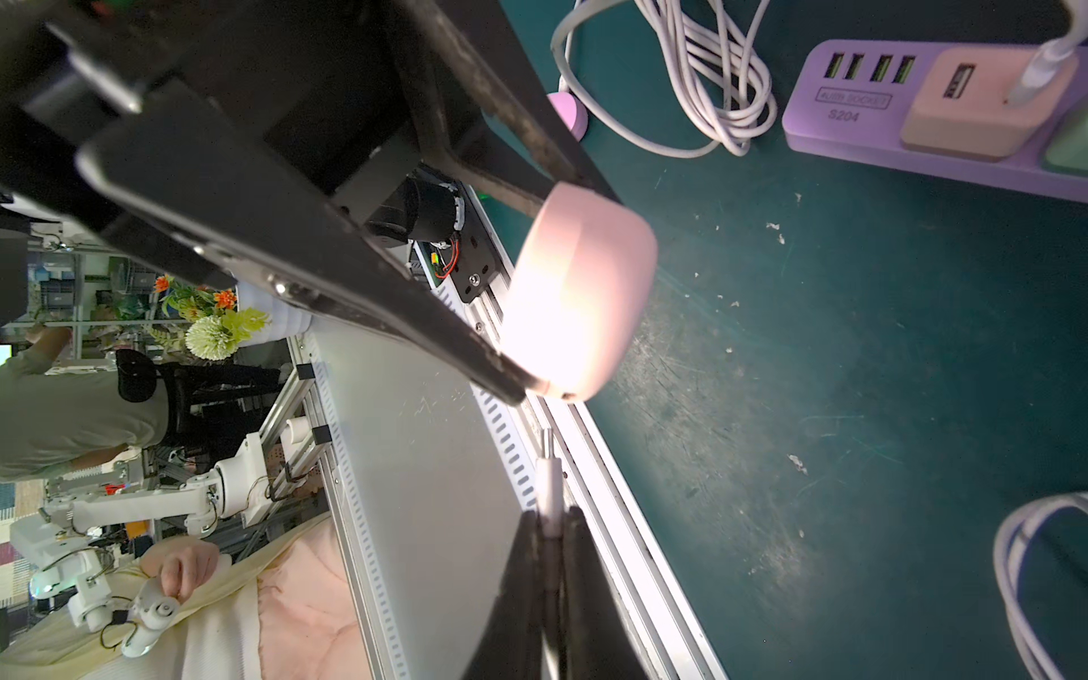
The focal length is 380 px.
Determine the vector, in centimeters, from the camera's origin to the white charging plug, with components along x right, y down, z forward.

(0.1, 3.5, 9.4)

